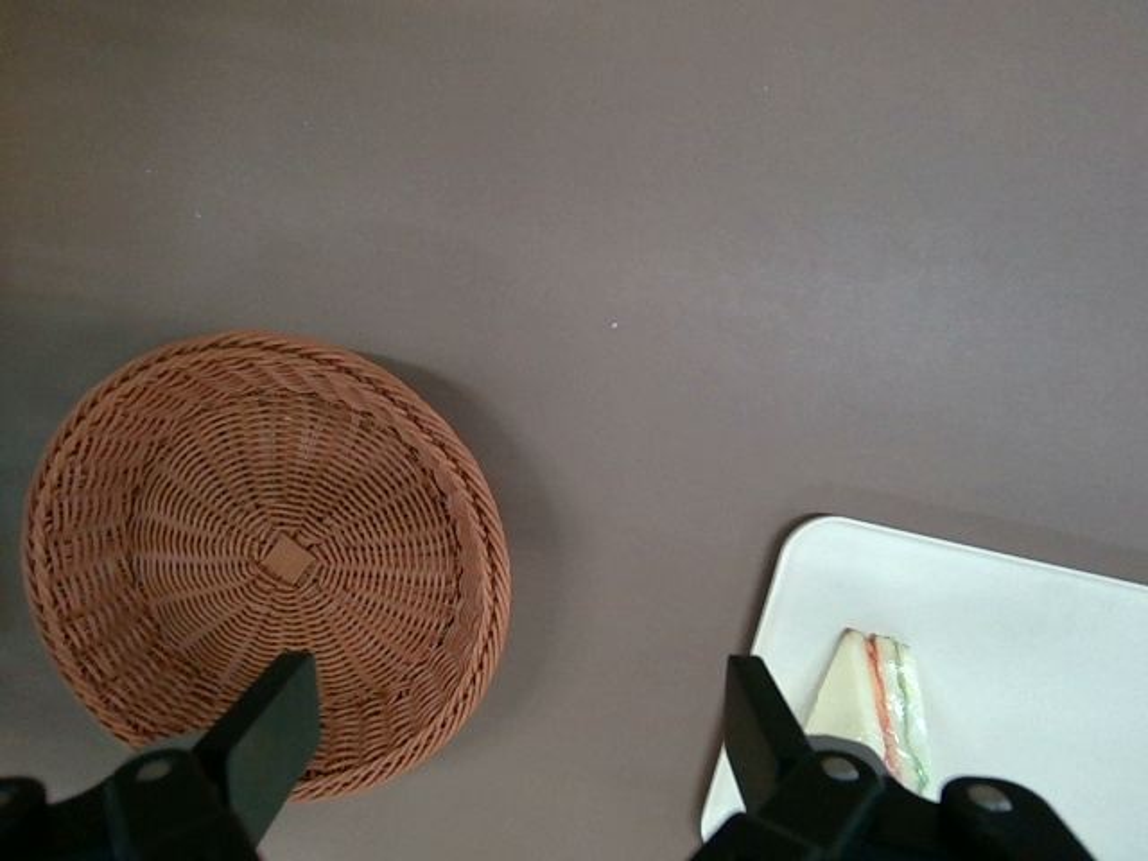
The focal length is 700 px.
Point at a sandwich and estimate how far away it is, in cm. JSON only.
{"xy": [881, 709], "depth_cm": 43.7}
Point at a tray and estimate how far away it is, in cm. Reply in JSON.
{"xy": [1005, 628], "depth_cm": 46.4}
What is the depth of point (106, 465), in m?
0.421
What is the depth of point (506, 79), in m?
0.412
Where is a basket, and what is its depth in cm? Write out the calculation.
Location: (269, 558)
Edge pixels: (32, 481), (505, 634)
Size in pixels = √((505 − 32)² + (634 − 481)²) = 497 px
Actual size ≈ 28.8 cm
Distance = focal length × actual size / size in pixels = 700 × 28.8 / 497 = 40.6 cm
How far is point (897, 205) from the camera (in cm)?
42.0
